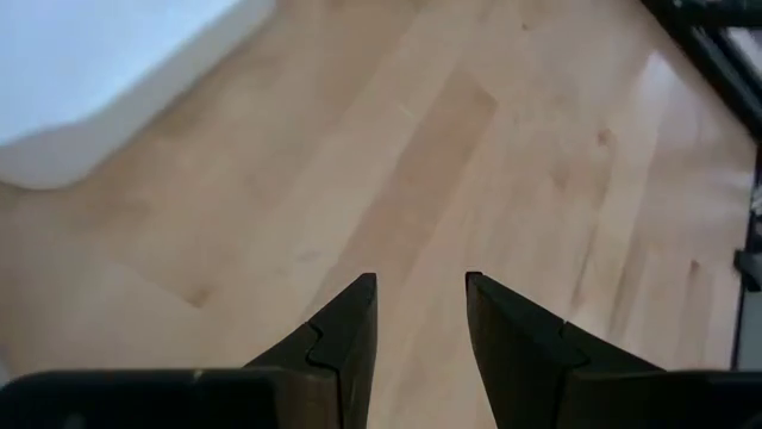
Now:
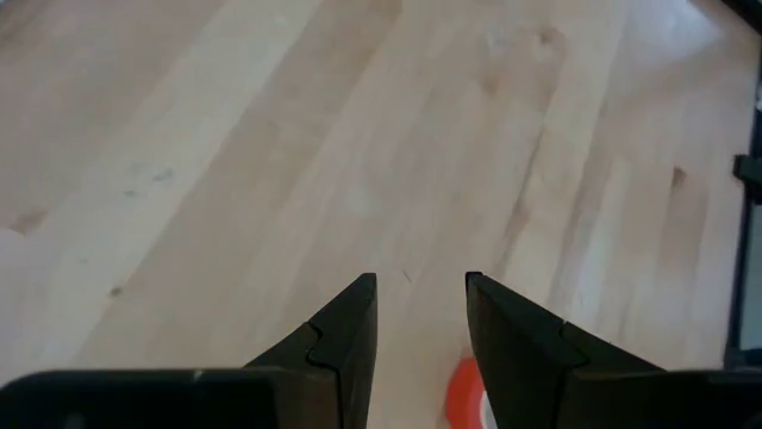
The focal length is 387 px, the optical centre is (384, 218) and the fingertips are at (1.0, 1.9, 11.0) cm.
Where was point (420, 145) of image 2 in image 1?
[507, 234]
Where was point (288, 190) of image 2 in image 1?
[408, 270]
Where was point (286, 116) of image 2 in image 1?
[407, 203]
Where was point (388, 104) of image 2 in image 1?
[484, 195]
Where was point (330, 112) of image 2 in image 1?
[441, 198]
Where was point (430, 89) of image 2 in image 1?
[516, 183]
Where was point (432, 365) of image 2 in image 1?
out of view
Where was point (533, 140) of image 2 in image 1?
[590, 232]
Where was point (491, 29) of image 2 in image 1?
[563, 129]
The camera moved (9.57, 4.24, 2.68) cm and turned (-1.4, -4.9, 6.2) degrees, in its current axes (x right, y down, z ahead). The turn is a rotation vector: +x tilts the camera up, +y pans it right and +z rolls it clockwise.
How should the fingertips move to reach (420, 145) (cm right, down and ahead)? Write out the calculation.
Match in image 1: (507, 234)
Lens distortion: small
With the camera's turn undone = (507, 234) rotated by (1.4, 4.9, -6.2) degrees = (545, 209)
Disparity in x = 545 - 420 = 125 px
Pixels from centre = 545 - 384 = 161 px
Depth = (focal length * move right - pixels from centre * move ahead) / disparity = (387 * 9.57 - 161 * 2.68) / 125 = (3703.59 - 431.48) / 125 = 3272.11 / 125 = 26.2 cm
Right of the camera = (x - centre x) * depth / focal length = (420 - 384) * 26.2 / 387 = 2.4 cm
Down from the camera = (y - centre y) * depth / focal length = (145 - 218) * 26.2 / 387 = -4.9 cm
From the fingertips = (right, down, depth) - fingertips = (2.4, -4.9, 26.2) - (1.0, 1.9, 11.0) = (1.4, -6.8, 15.2) cm
If I closed now, would that point be between the fingertips? no
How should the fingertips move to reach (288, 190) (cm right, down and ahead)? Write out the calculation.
Match in image 1: (408, 270)
Lens distortion: small
With the camera's turn undone = (408, 270) rotated by (1.4, 4.9, -6.2) degrees = (446, 256)
Disparity in x = 446 - 288 = 158 px
Pixels from centre = 446 - 384 = 62 px
Depth = (focal length * move right - pixels from centre * move ahead) / disparity = (387 * 9.57 - 62 * 2.68) / 158 = (3703.59 - 166.16) / 158 = 3537.43 / 158 = 22.4 cm
Right of the camera = (x - centre x) * depth / focal length = (288 - 384) * 22.4 / 387 = -5.6 cm
Down from the camera = (y - centre y) * depth / focal length = (190 - 218) * 22.4 / 387 = -1.6 cm
From the fingertips = (right, down, depth) - fingertips = (-5.6, -1.6, 22.4) - (1.0, 1.9, 11.0) = (-6.6, -3.5, 11.4) cm
If I closed now, would that point be between the fingertips? no
